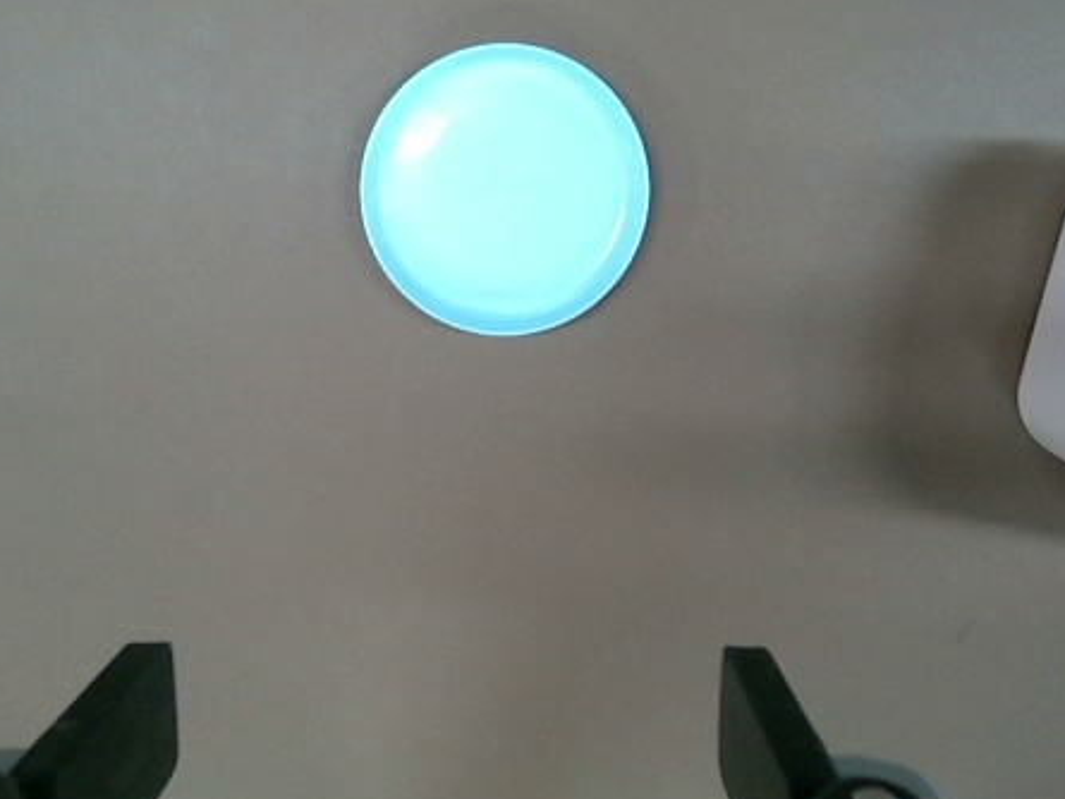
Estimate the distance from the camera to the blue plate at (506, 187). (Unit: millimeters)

603mm

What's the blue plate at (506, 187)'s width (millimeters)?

185mm

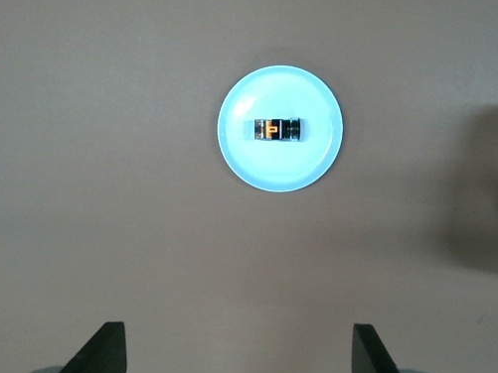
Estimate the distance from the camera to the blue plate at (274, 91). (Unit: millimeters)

570mm

